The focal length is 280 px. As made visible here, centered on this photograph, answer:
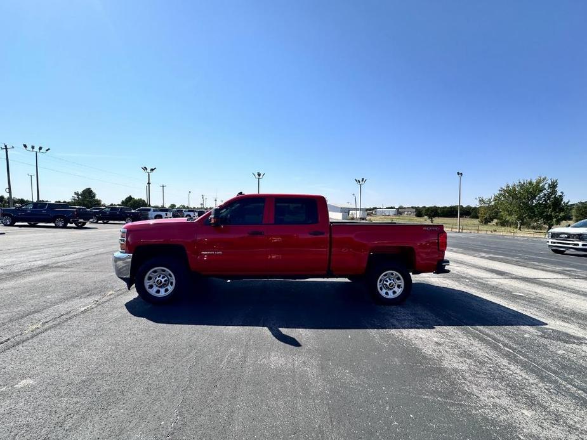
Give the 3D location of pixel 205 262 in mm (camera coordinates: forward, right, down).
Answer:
(5031, -1577, 766)

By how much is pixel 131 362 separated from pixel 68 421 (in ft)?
2.80

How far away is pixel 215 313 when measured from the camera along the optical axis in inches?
182

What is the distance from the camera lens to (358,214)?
4753 centimetres

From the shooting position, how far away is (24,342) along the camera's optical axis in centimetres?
350

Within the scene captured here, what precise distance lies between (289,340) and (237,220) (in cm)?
234

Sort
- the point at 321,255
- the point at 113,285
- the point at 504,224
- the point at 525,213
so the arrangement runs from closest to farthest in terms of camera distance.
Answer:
the point at 321,255
the point at 113,285
the point at 525,213
the point at 504,224

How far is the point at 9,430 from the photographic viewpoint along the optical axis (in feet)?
6.93

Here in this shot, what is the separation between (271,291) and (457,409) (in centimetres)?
402

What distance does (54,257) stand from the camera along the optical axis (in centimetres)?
941

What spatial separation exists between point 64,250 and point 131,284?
835 cm

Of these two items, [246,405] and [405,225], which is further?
[405,225]

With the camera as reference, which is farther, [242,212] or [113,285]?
[113,285]

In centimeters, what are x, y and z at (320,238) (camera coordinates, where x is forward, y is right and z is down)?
(508, 49, 33)

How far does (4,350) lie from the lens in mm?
3287

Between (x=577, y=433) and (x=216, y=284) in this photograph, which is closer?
(x=577, y=433)

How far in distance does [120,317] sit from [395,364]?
158 inches

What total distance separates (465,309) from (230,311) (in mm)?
4165

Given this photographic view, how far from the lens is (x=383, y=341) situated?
3727 millimetres

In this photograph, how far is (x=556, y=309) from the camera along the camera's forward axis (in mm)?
5086

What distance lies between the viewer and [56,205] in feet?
75.7

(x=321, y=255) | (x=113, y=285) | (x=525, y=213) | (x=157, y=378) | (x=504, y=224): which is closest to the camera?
(x=157, y=378)

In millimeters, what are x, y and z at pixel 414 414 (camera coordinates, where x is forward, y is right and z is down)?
(2357, 1010, 1634)
